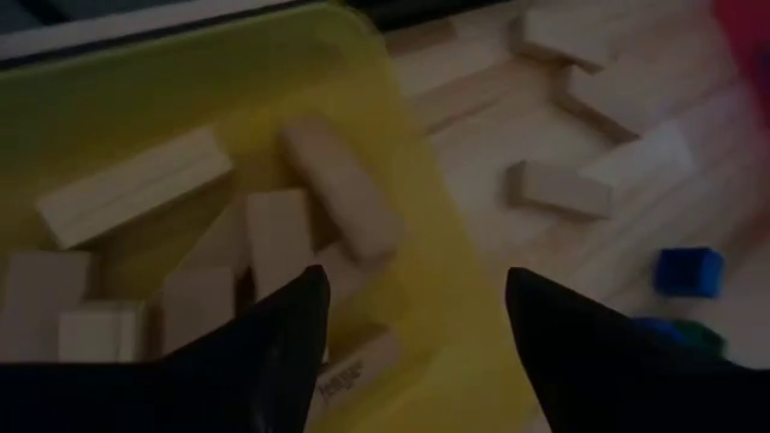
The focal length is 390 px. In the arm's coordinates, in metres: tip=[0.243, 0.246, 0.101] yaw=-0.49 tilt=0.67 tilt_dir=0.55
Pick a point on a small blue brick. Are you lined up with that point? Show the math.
Small blue brick: pixel (688, 272)
Going straight down, the gripper lands at: (345, 296)
Offset right in the image ≈ 0.252 m
Offset up in the image ≈ 0.019 m
Image right, in the arm's axes = (cos(yaw), sin(yaw)) = (cos(-0.49), sin(-0.49)) = (0.882, -0.471)
Image up, in the arm's axes = (-sin(yaw), cos(yaw)) = (0.471, 0.882)
Move = offset right × image right + offset up × image up = 0.252 × (0.882, -0.471) + 0.019 × (0.471, 0.882) = (0.231, -0.102) m
Goal = tip + move = (0.243, 0.246) + (0.231, -0.102) = (0.474, 0.144) m
Length of the move = √(0.231² + (-0.102)²) = 0.253 m
Lined up (within 0.02 m)? 0.253 ≥ 0.02, so no
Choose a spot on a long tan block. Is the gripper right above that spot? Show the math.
Long tan block: pixel (321, 156)
Going straight down, the gripper lands at: (345, 296)
Offset right in the image ≈ -0.016 m
Offset up in the image ≈ 0.065 m
Image right, in the arm's axes = (cos(yaw), sin(yaw)) = (cos(-0.49), sin(-0.49)) = (0.882, -0.471)
Image up, in the arm's axes = (-sin(yaw), cos(yaw)) = (0.471, 0.882)
Move = offset right × image right + offset up × image up = -0.016 × (0.882, -0.471) + 0.065 × (0.471, 0.882) = (0.017, 0.065) m
Goal = tip + move = (0.243, 0.246) + (0.017, 0.065) = (0.260, 0.311) m
Length of the move = √(0.017² + 0.065²) = 0.067 m
Lined up (within 0.02 m)? 0.067 ≥ 0.02, so no
